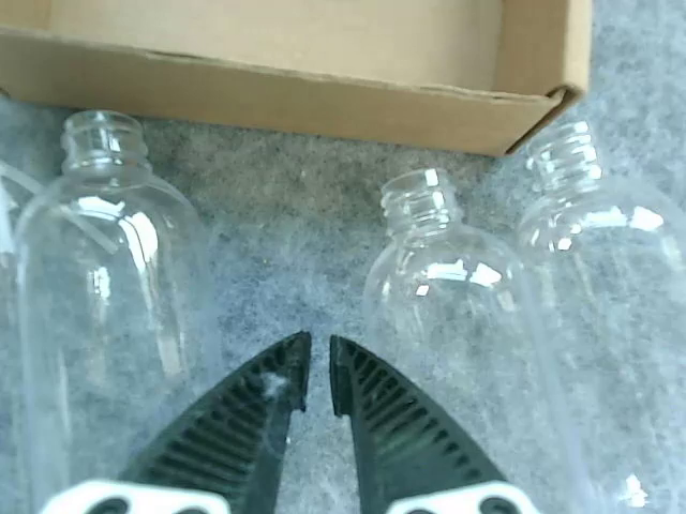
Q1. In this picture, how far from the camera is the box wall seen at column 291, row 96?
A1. I'd estimate 0.120 metres.

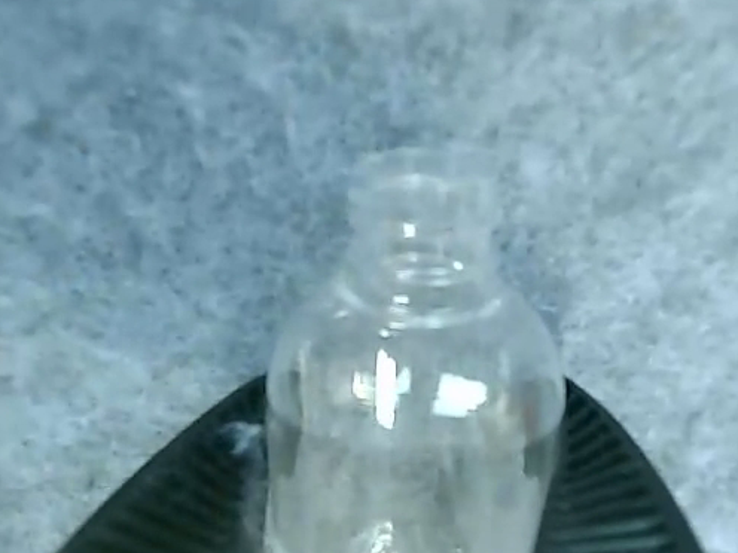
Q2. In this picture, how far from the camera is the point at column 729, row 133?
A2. I'd estimate 0.101 metres.

